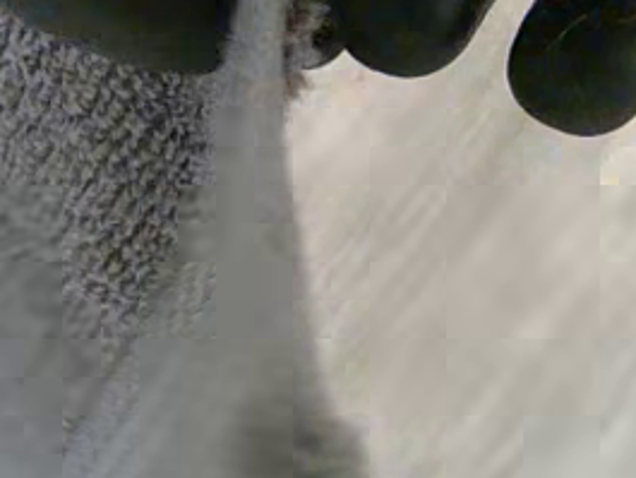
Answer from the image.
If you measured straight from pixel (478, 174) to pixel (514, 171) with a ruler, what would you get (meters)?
0.02 m.
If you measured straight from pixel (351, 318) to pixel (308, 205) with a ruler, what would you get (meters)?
0.08 m.
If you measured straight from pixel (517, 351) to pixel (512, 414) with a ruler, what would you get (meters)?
0.04 m.
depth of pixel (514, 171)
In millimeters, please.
591 mm.
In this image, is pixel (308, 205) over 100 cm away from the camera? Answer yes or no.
No.
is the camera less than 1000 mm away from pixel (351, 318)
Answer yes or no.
Yes.
